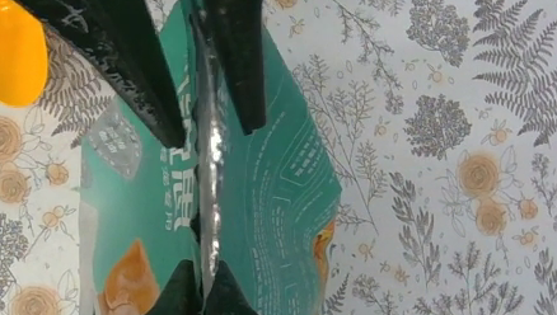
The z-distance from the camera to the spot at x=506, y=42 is 21.7 in.
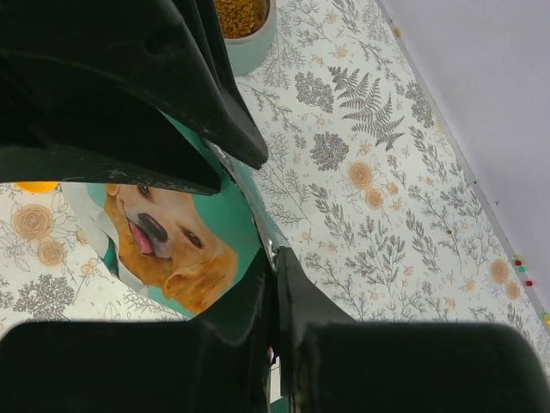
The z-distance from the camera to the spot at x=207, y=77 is 3.6 in.
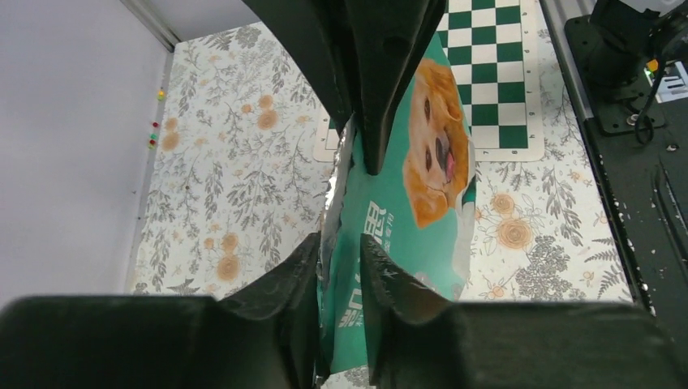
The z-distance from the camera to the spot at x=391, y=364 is 2.7 in.
